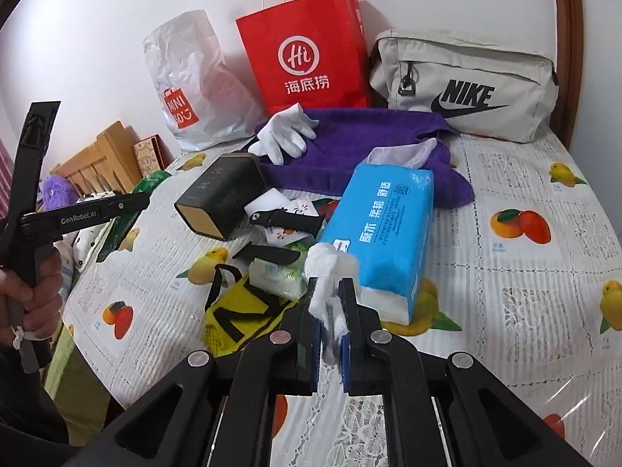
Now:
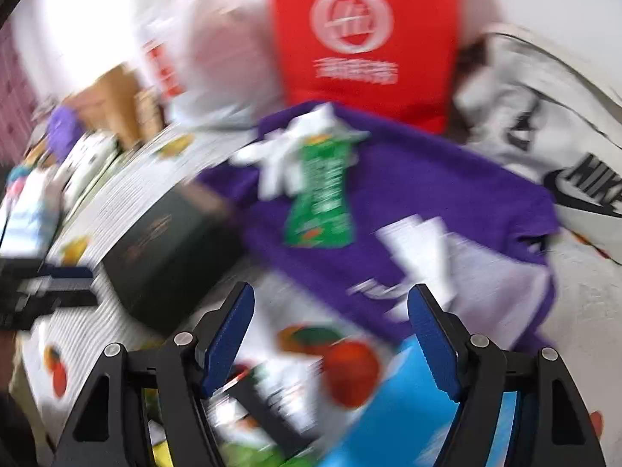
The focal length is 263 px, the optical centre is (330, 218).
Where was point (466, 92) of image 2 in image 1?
[374, 78]
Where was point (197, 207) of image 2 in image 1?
[238, 157]
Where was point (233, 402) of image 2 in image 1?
[276, 229]
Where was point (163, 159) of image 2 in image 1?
[188, 169]
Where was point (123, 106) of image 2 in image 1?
[124, 157]
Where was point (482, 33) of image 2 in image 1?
[374, 41]
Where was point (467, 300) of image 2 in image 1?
[391, 160]
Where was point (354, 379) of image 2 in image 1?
hidden
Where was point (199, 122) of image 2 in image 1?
[207, 143]
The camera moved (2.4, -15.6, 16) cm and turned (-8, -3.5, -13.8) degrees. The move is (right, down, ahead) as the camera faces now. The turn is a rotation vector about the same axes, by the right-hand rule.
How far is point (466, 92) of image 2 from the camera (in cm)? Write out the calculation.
Match in image 1: (374, 78)
Lens distortion: too large to triangulate
Depth ~ 25.2 cm
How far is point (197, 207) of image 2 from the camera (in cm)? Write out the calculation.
Match in image 1: (238, 157)
Lens distortion: too large to triangulate
Depth ~ 19.2 cm
